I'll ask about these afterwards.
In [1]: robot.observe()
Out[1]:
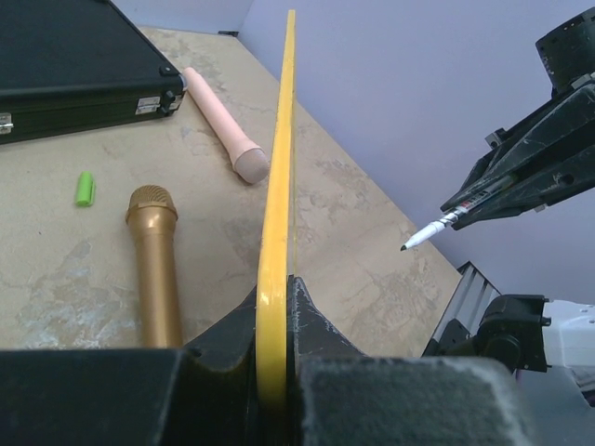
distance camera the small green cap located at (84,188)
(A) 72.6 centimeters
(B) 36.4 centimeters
B
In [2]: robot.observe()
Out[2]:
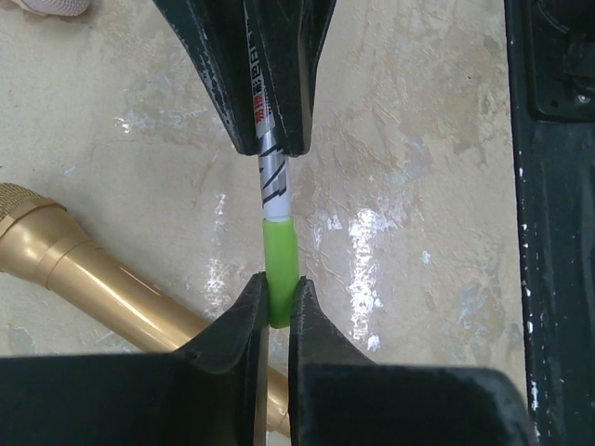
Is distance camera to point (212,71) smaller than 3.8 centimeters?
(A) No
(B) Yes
A
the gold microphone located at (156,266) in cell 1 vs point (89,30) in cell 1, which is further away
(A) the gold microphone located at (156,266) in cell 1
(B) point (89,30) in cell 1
B
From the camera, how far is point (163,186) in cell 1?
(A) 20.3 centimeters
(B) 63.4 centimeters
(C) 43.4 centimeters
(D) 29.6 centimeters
C
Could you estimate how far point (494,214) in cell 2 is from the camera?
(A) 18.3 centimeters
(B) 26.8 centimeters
B
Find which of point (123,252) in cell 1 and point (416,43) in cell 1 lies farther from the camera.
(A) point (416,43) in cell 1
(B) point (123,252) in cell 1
A
